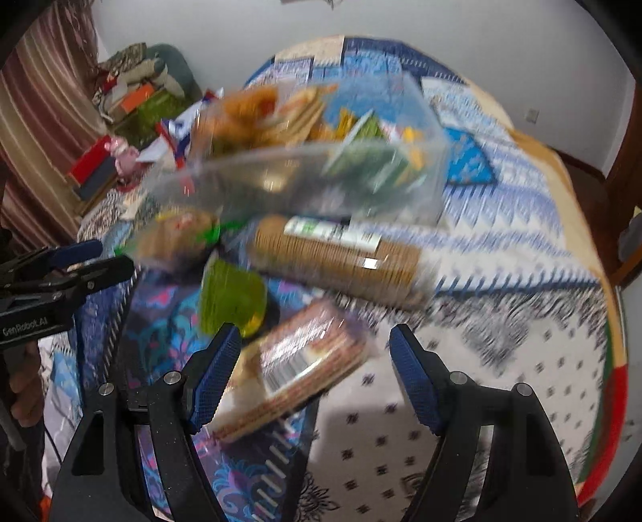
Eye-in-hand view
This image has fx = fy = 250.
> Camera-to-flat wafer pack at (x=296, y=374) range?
11.6 cm
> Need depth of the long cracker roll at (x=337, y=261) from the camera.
14.2 cm
